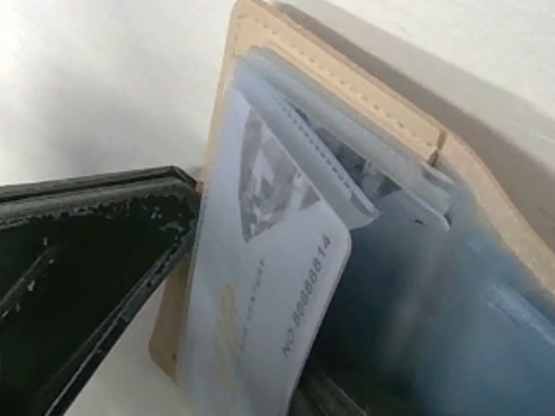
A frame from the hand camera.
So is the surface at [391, 43] further from the camera than 0.061 m, would you say? yep
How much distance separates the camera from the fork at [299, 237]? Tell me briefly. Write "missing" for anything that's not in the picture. missing
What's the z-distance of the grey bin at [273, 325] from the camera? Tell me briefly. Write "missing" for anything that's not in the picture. missing
Distance between the card at [262, 320] and the surface at [533, 396] please
Tell me briefly. Write "missing" for anything that's not in the picture. Close to 0.048 m.
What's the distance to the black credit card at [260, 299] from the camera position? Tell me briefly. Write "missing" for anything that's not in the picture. missing
